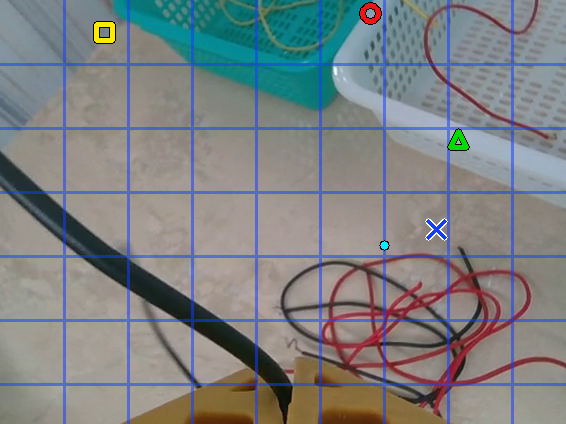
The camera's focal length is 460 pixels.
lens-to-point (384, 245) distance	39.3 centimeters.
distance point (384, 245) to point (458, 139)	12.2 centimeters.
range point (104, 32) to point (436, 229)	57.9 centimeters.
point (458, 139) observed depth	30.5 centimeters.
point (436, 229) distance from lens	38.8 centimeters.
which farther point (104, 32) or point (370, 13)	Point (104, 32).
